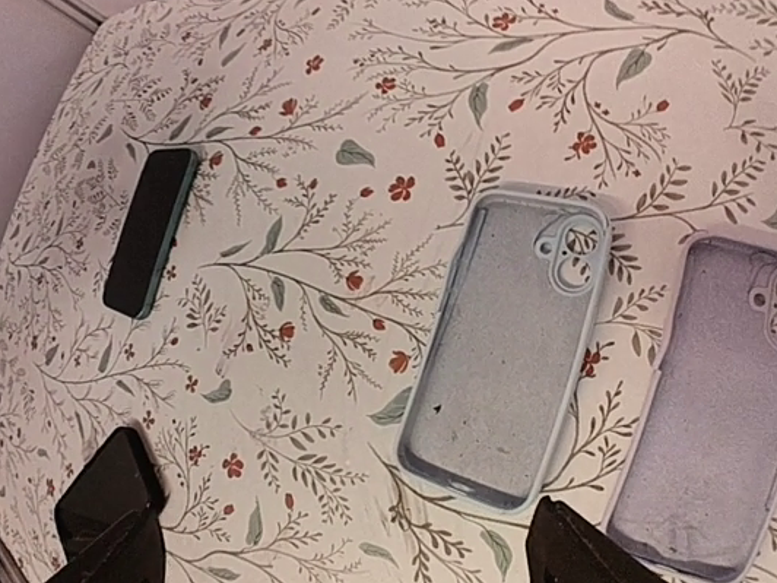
Input: For the lilac case at x=717, y=405 to end up at the pale blue case at x=503, y=345, does it shift right or left?
Output: left
Input: If the gripper travels 10 cm the way it's pointing, do its fingertips stop short of the point level with the lilac case at x=717, y=405? Reply YES or NO.
Output: NO
